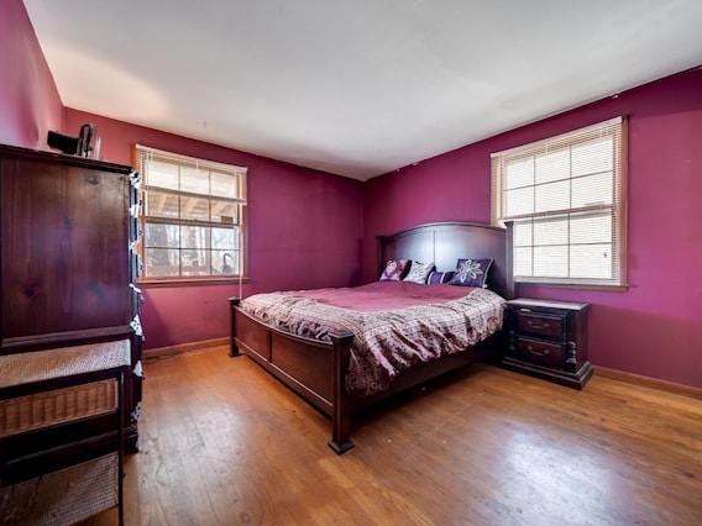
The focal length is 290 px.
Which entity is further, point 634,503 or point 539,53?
point 539,53

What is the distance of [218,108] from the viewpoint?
9.32 feet

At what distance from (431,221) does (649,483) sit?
3.20 m

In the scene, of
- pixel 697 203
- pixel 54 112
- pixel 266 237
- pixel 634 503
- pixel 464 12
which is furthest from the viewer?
pixel 266 237

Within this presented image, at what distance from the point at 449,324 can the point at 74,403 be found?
6.91ft

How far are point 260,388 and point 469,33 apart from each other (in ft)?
9.93

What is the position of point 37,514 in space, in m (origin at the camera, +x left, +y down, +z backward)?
(1.19, 0.96, -1.17)

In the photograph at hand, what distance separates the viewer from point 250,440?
176 centimetres

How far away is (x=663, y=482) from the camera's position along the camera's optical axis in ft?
4.33

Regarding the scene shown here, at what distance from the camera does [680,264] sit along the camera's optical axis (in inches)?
85.5

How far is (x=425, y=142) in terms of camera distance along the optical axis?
361 cm

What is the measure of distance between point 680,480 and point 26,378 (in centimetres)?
280

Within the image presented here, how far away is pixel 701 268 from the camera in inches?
82.1

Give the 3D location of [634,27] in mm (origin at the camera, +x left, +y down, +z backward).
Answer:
(-1800, -1488, -1754)

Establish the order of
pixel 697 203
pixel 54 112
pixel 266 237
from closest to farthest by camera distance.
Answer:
pixel 697 203
pixel 54 112
pixel 266 237

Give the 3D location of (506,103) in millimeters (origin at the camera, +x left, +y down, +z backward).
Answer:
(-1462, -1496, -2655)

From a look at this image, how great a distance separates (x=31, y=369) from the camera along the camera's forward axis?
1143mm

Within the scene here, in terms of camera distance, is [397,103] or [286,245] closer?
[397,103]

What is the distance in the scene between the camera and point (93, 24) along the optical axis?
1889mm

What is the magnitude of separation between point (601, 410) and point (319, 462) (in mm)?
1985

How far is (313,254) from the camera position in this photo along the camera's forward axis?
460cm

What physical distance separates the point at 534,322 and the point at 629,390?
0.83 meters

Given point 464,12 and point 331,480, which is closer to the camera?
point 331,480
